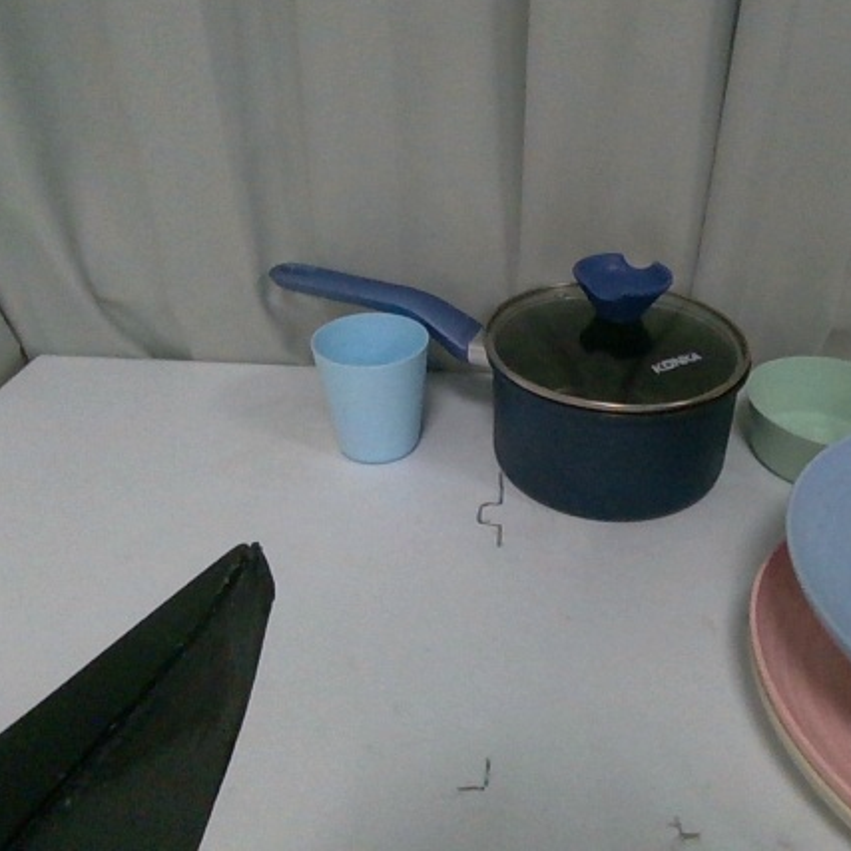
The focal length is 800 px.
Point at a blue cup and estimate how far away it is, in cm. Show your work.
Location: (357, 381)
Opposite edges: (369, 313), (369, 463)
Size in pixels = 463 − 313 = 150 px
Physical size ≈ 10.4 cm
Depth = focal length × physical size / size in pixels = 800 × 10.4 / 150 = 55.5 cm
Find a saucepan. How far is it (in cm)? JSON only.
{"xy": [578, 437], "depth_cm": 47.3}
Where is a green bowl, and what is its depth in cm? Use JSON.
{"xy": [810, 401], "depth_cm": 61.1}
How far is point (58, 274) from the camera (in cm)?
60.3
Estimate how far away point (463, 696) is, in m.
0.390
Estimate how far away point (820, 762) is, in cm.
33.5
